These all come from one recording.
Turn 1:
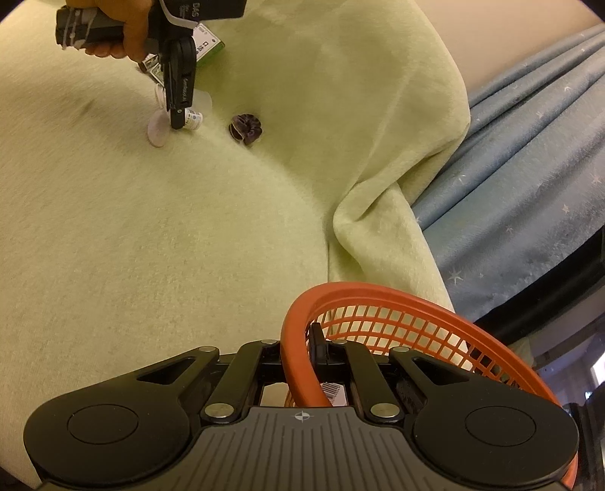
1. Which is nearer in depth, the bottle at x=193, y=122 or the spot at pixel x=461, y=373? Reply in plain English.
Out of the bottle at x=193, y=122 and the spot at pixel x=461, y=373, closest to the camera is the spot at pixel x=461, y=373.
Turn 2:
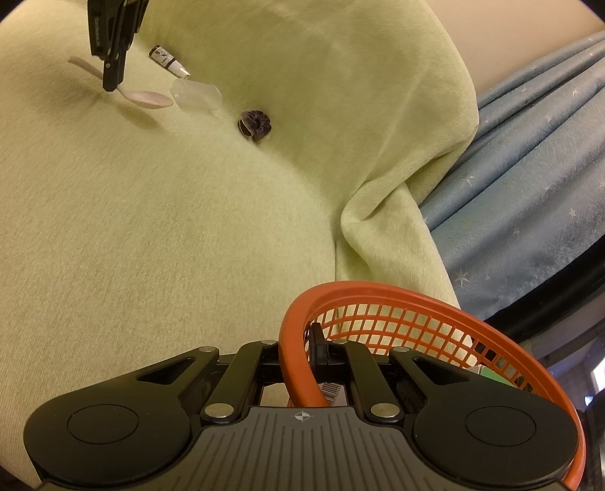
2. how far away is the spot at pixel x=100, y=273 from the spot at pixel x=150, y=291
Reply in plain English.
The Euclidean distance from the spot at pixel x=150, y=291 to the spot at pixel x=100, y=273 measures 5.1 cm.
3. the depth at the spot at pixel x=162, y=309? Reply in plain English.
The depth of the spot at pixel x=162, y=309 is 23.6 cm.
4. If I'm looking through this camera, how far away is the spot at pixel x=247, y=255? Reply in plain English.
Measured from the camera, the spot at pixel x=247, y=255 is 36.5 cm away.
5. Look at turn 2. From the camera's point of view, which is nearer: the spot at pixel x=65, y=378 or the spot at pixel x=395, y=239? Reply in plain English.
Between the spot at pixel x=395, y=239 and the spot at pixel x=65, y=378, the nearer to the camera turns out to be the spot at pixel x=65, y=378.
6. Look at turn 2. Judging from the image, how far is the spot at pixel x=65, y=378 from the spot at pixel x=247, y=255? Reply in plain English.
The segment joining the spot at pixel x=65, y=378 and the spot at pixel x=247, y=255 has a length of 26.4 cm.
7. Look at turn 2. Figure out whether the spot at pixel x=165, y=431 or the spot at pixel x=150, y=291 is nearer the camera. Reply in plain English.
Comparing the spot at pixel x=150, y=291 and the spot at pixel x=165, y=431, the smaller distance from the camera belongs to the spot at pixel x=165, y=431.
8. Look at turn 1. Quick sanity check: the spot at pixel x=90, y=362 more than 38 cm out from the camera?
no
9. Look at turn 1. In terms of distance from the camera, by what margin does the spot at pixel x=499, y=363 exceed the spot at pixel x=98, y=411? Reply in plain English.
The range offset of the spot at pixel x=499, y=363 beyond the spot at pixel x=98, y=411 is 11.0 cm.
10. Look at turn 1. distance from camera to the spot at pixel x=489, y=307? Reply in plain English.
Along the camera's viewing axis, the spot at pixel x=489, y=307 is 58.6 cm out.
